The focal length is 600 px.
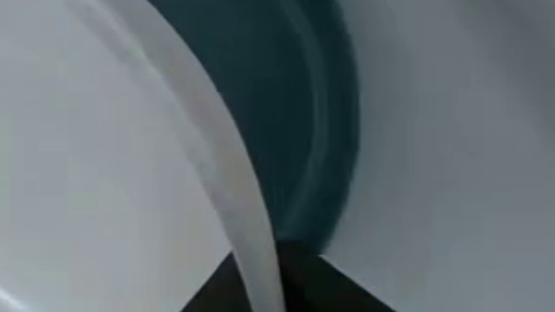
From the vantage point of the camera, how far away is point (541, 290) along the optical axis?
0.214 meters

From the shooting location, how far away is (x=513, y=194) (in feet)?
0.703

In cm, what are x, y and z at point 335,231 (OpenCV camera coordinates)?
(2.2, 3.0, 23.6)

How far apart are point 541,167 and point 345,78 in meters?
0.072

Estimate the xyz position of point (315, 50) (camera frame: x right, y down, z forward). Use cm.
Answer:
(1.3, -3.7, 21.5)

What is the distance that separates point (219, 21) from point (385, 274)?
0.379ft

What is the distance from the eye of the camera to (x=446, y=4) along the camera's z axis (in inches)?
8.45

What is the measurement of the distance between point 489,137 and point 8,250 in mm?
160

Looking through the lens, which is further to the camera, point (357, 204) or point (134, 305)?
point (357, 204)

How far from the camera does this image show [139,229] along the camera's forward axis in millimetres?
125

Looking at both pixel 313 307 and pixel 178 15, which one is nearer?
pixel 313 307

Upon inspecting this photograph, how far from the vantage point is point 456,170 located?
220 mm

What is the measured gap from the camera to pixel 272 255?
0.095 meters

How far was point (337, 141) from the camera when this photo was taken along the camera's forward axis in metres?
0.212

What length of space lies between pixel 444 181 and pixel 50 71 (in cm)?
14.9

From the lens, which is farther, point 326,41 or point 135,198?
point 326,41

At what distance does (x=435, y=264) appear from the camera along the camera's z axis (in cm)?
22.5
